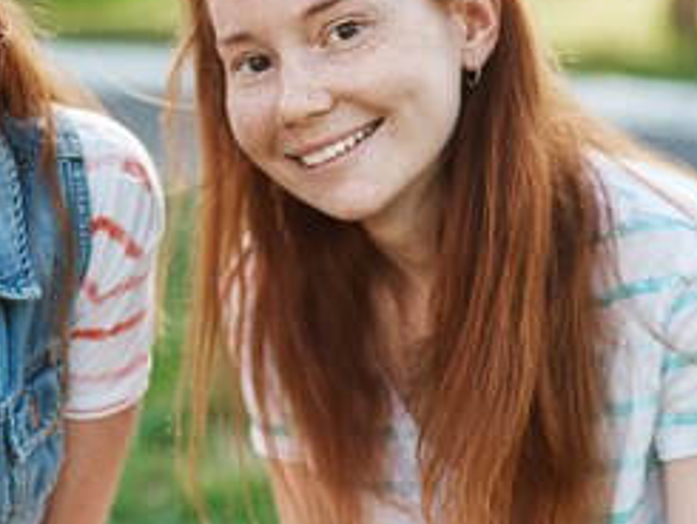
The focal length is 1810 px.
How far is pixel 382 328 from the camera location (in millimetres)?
2371

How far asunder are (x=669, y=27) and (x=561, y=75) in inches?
639

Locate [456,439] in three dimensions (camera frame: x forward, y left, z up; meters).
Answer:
(2.19, -0.13, -0.22)

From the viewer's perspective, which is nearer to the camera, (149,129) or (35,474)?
(35,474)

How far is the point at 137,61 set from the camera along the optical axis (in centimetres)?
1354

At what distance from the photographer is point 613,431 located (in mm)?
2169

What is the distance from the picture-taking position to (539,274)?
2.14 meters

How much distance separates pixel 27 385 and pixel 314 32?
603 mm

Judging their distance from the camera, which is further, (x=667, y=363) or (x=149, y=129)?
(x=149, y=129)

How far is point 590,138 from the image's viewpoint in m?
2.28

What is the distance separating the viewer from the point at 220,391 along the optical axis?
2491 mm

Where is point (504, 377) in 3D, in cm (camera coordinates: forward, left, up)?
(214, -19, -14)

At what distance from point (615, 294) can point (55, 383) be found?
759 mm

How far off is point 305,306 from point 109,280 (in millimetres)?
276

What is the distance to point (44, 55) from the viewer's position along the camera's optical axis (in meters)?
2.53

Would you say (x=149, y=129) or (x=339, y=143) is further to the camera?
(x=149, y=129)

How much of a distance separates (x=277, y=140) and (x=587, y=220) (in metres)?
0.39

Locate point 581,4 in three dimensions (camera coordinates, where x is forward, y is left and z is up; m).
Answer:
(20.47, -2.62, 2.88)

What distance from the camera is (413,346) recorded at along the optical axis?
91.7 inches

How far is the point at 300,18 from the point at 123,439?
668 millimetres

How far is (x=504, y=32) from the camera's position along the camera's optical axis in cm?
223
